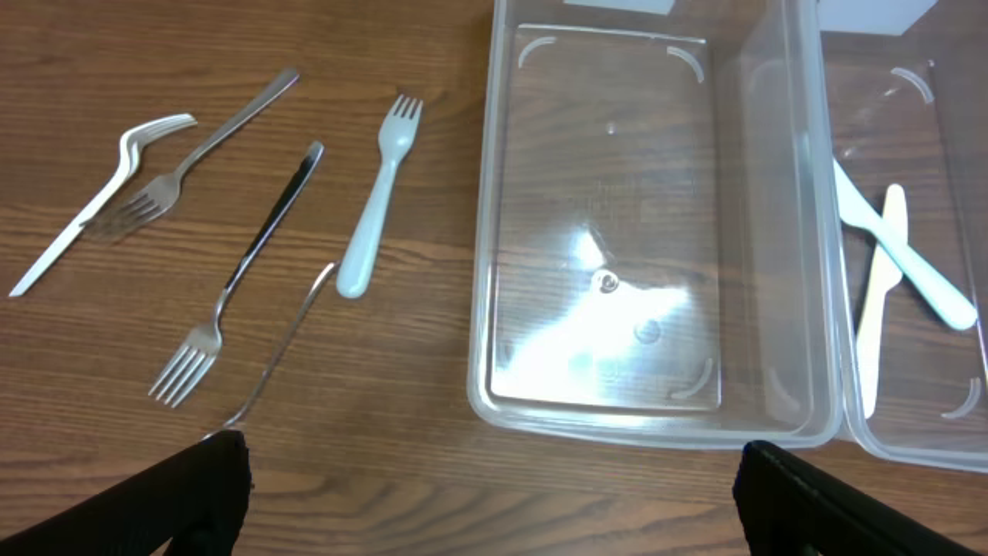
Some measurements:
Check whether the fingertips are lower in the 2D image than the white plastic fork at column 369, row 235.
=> yes
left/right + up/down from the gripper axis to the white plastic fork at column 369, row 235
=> left 8.9 cm, then down 5.5 cm
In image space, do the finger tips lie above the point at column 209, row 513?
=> yes
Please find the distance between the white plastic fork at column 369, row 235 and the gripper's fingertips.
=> 27.9 cm
